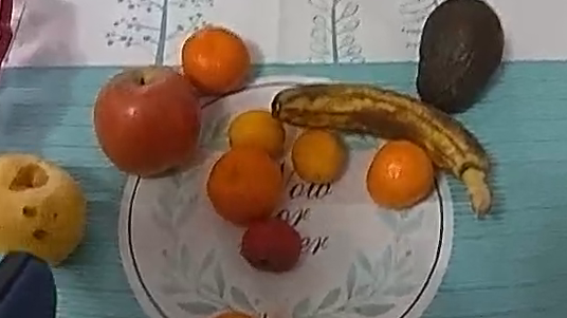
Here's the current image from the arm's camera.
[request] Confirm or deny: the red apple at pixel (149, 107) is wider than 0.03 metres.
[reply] yes
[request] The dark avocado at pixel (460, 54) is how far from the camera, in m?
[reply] 0.40 metres
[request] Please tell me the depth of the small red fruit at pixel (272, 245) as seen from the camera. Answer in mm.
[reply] 346 millimetres
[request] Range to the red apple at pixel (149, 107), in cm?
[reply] 37 centimetres
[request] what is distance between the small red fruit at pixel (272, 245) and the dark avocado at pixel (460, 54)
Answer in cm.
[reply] 17 centimetres
